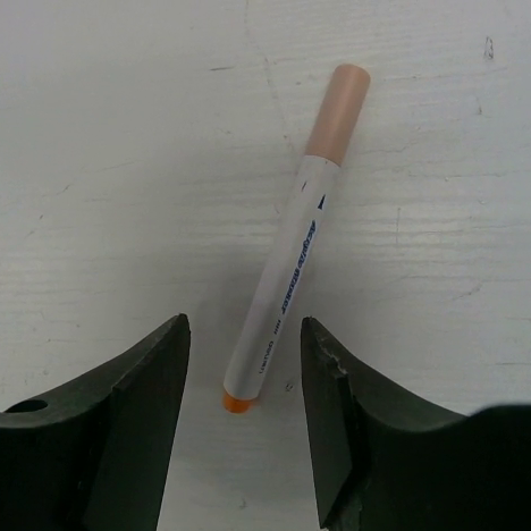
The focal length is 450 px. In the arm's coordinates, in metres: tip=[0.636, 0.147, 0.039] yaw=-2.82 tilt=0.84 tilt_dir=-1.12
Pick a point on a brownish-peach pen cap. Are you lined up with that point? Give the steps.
Brownish-peach pen cap: pixel (346, 91)
Spot straight below the gripper: (247, 324)
Gap right in the image ~ 0.033 m
Gap up in the image ~ 0.077 m
Image right, in the arm's axes = (cos(yaw), sin(yaw)) = (cos(-2.82), sin(-2.82)) = (-0.949, -0.316)
Image up, in the arm's axes = (-sin(yaw), cos(yaw)) = (0.316, -0.949)
Move = gap right * image right + gap up * image up = 0.033 * (-0.949, -0.316) + 0.077 * (0.316, -0.949) = (-0.007, -0.084) m
Target = tip + move = (0.636, 0.147) + (-0.007, -0.084) = (0.629, 0.063) m
Length of the move = sqrt((-0.007)**2 + (-0.084)**2) = 0.084 m
Lined up (within 0.02 m)? 0.084 >= 0.02, so no
